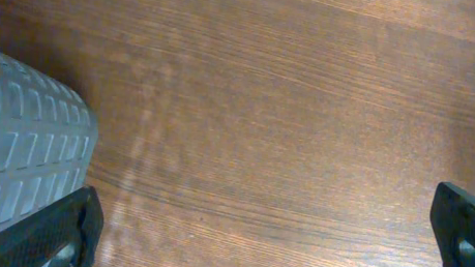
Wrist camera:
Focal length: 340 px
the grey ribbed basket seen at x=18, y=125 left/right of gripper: left
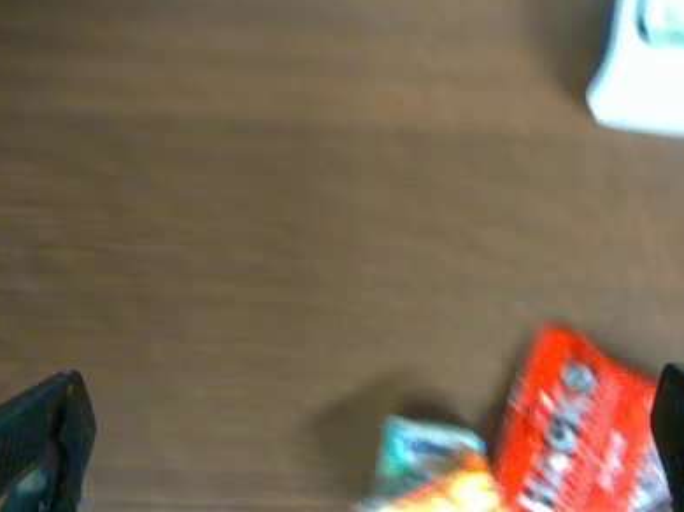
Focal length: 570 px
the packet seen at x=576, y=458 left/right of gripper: right
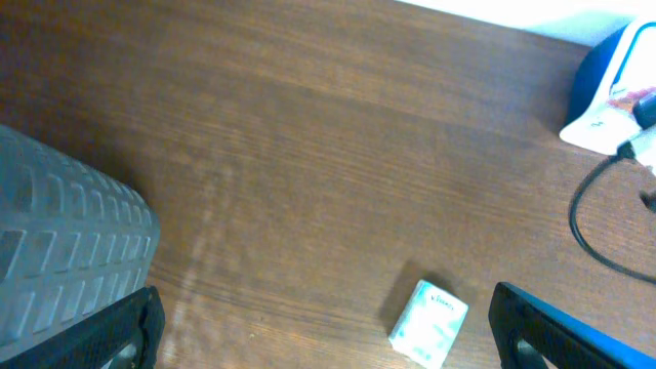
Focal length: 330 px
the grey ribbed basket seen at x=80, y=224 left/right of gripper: left
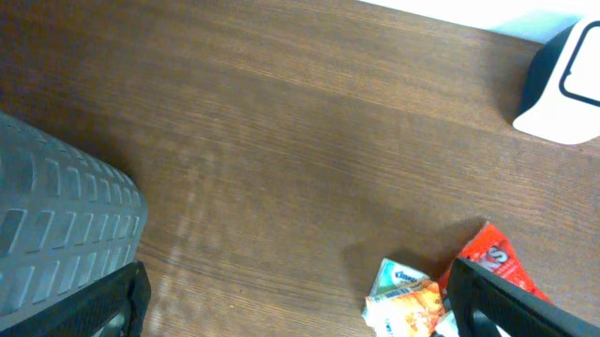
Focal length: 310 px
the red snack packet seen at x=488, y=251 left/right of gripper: right
